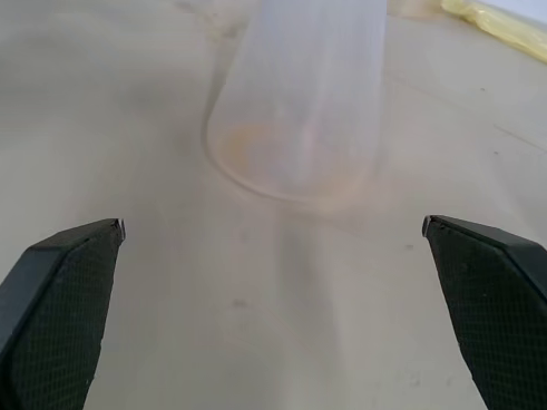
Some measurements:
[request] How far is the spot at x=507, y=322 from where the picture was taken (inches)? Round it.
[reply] From where the picture was taken, the spot at x=507, y=322 is about 3 in away.
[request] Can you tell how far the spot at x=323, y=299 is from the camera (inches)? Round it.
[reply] Looking through the camera, the spot at x=323, y=299 is about 7 in away.
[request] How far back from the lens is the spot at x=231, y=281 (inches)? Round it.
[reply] From the viewpoint of this photo, the spot at x=231, y=281 is 7 in away.
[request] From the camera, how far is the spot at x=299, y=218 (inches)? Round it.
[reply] Measured from the camera, the spot at x=299, y=218 is 8 in away.
